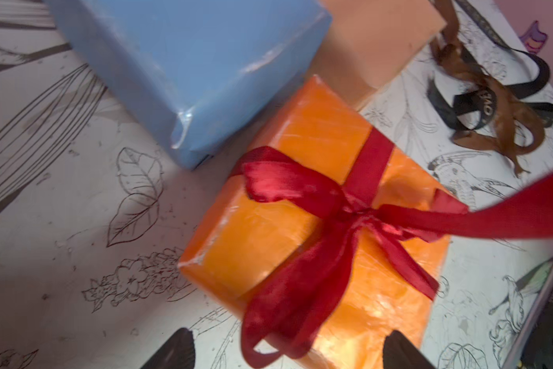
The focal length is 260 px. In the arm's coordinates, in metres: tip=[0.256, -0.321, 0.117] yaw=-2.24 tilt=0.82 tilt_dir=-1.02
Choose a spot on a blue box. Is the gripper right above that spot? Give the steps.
Blue box: at (194, 38)
Spot straight below the gripper: (270, 332)
Error right in the picture: about -0.044 m
Error up in the picture: about 0.138 m
Picture right, in the arm's axes = (cos(yaw), sin(yaw)) = (cos(-2.24), sin(-2.24)) = (-0.620, -0.784)
Picture up, in the arm's axes = (-sin(yaw), cos(yaw)) = (0.784, -0.620)
Move = error right * picture right + error up * picture up = -0.044 * (-0.620, -0.784) + 0.138 * (0.784, -0.620) = (0.135, -0.051) m
New position = tip + move = (0.256, -0.321) + (0.135, -0.051) = (0.391, -0.372) m
Length of the move = sqrt(0.135^2 + (-0.051)^2) = 0.144 m
Lined up (within 0.02 m)? 0.144 >= 0.02, so no
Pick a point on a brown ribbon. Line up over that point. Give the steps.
Brown ribbon: at (511, 112)
Spot straight below the gripper: (270, 332)
Error right in the picture: about 0.329 m
Error up in the picture: about 0.210 m
Picture right, in the arm's axes = (cos(yaw), sin(yaw)) = (cos(-2.24), sin(-2.24)) = (-0.620, -0.784)
Picture up, in the arm's axes = (-sin(yaw), cos(yaw)) = (0.784, -0.620)
Move = error right * picture right + error up * picture up = 0.329 * (-0.620, -0.784) + 0.210 * (0.784, -0.620) = (-0.039, -0.388) m
New position = tip + move = (0.256, -0.321) + (-0.039, -0.388) = (0.217, -0.709) m
Length of the move = sqrt((-0.039)^2 + (-0.388)^2) = 0.390 m
Already lined up (within 0.02 m)? 0.390 >= 0.02, so no
